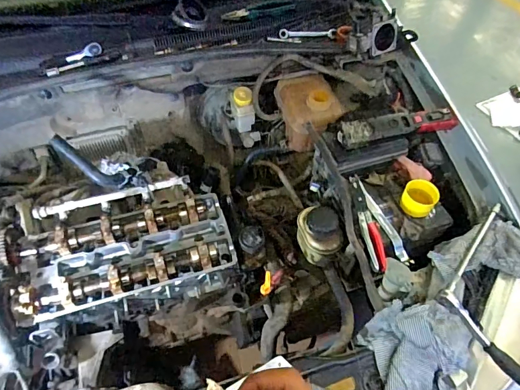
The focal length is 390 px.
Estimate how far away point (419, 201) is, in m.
0.830
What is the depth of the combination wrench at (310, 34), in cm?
105.0
